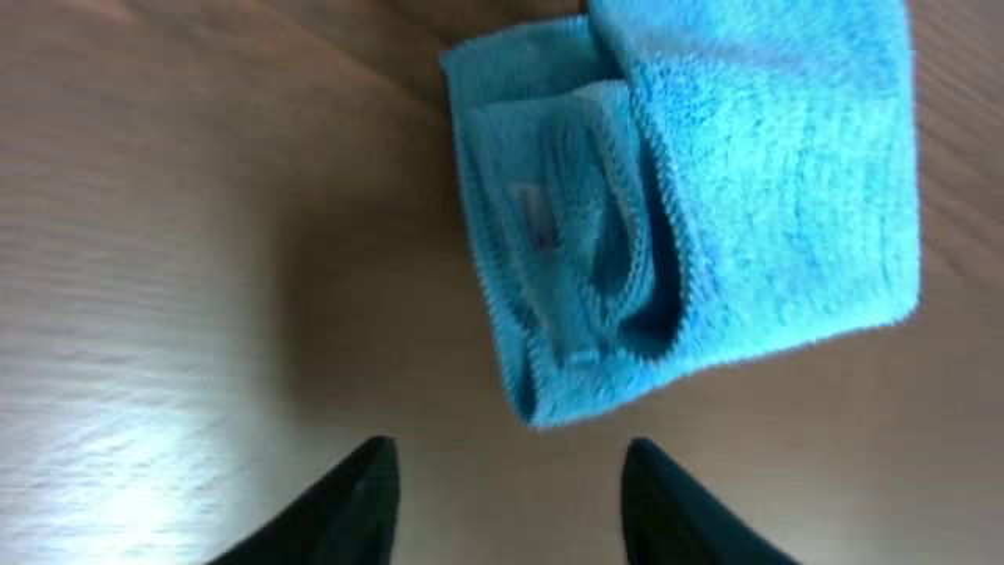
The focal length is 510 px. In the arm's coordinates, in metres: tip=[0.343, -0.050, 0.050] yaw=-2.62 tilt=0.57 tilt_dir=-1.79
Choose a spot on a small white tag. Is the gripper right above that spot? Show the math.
Small white tag: pixel (531, 201)
Going straight down, the gripper lands at: (420, 388)
Error right in the picture ≈ 0.023 m
Error up in the picture ≈ 0.054 m
Picture right, in the arm's axes = (cos(yaw), sin(yaw)) = (cos(-2.62), sin(-2.62)) = (-0.867, -0.498)
Picture up, in the arm's axes = (-sin(yaw), cos(yaw)) = (0.498, -0.867)
Move = error right × picture right + error up × picture up = 0.023 × (-0.867, -0.498) + 0.054 × (0.498, -0.867) = (0.007, -0.058) m
Target = tip + move = (0.343, -0.050) + (0.007, -0.058) = (0.350, -0.108) m
Distance to move = √(0.007² + (-0.058)²) = 0.058 m
Lined up (within 0.02 m)? 0.058 ≥ 0.02, so no
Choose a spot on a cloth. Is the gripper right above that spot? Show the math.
Cloth: pixel (684, 127)
Going straight down, the gripper lands at: (420, 388)
Error right in the picture ≈ 0.057 m
Error up in the picture ≈ 0.073 m
Picture right, in the arm's axes = (cos(yaw), sin(yaw)) = (cos(-2.62), sin(-2.62)) = (-0.867, -0.498)
Picture up, in the arm's axes = (-sin(yaw), cos(yaw)) = (0.498, -0.867)
Move = error right × picture right + error up × picture up = 0.057 × (-0.867, -0.498) + 0.073 × (0.498, -0.867) = (-0.013, -0.092) m
Target = tip + move = (0.343, -0.050) + (-0.013, -0.092) = (0.330, -0.142) m
Distance to move = √((-0.013)² + (-0.092)²) = 0.093 m
Lined up (within 0.02 m)? 0.093 ≥ 0.02, so no
